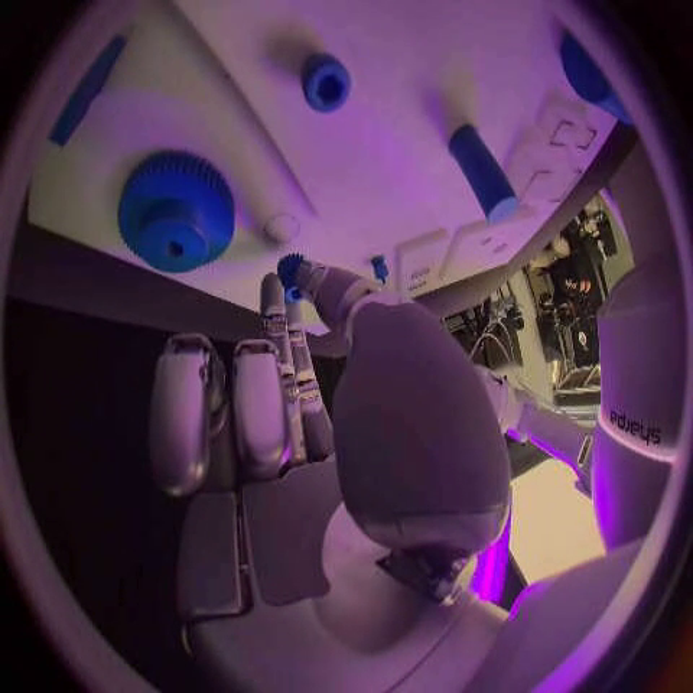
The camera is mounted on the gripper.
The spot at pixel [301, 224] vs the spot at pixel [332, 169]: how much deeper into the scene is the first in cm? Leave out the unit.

3.9

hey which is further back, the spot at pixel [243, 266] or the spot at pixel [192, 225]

spot at pixel [243, 266]

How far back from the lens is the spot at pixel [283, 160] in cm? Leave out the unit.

7.4

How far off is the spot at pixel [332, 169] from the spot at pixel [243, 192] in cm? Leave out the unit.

4.7

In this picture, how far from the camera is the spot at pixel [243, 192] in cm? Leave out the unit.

8.1

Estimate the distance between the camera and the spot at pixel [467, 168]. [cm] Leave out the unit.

6.3

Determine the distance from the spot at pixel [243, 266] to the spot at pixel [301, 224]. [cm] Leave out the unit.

5.3

